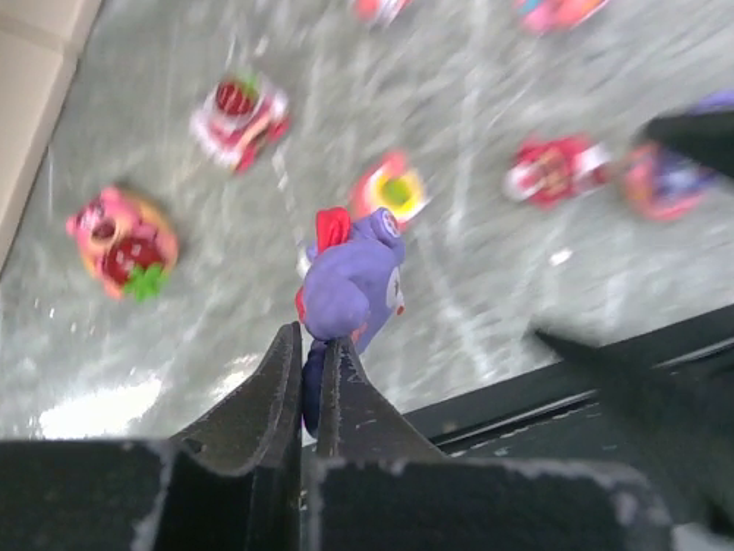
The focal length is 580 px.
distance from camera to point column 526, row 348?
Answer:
40.7 cm
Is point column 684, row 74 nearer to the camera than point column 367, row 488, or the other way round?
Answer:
point column 367, row 488
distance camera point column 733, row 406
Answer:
13.7 cm
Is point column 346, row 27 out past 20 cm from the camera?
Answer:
yes
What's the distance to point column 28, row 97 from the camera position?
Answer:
30.9 cm
